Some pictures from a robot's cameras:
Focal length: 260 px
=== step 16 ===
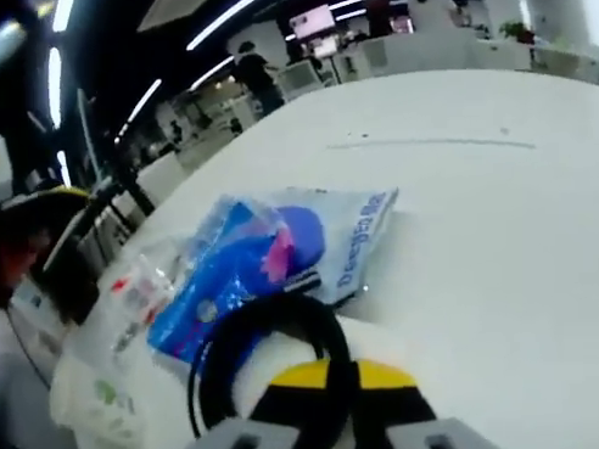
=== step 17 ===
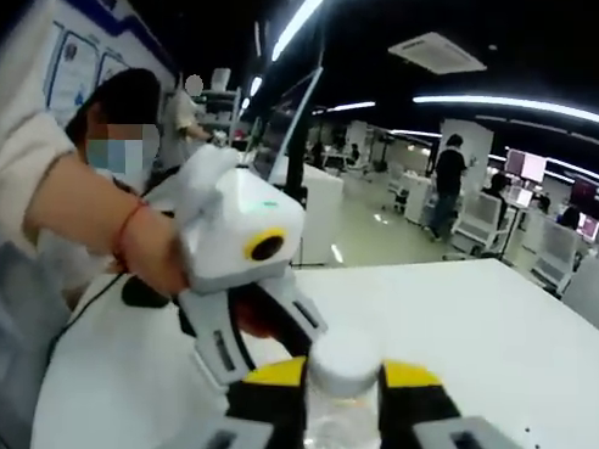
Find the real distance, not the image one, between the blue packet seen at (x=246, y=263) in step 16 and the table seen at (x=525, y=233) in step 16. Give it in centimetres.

About 20.8 centimetres.

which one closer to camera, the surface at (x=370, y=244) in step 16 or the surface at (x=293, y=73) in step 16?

The surface at (x=370, y=244) in step 16 sits closer.

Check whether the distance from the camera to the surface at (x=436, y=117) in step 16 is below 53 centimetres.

yes

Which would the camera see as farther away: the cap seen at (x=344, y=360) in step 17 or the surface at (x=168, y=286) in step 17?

It would be the surface at (x=168, y=286) in step 17.

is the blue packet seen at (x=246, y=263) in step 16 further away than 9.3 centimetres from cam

yes

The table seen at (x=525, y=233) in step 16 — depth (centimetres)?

12.7 centimetres.

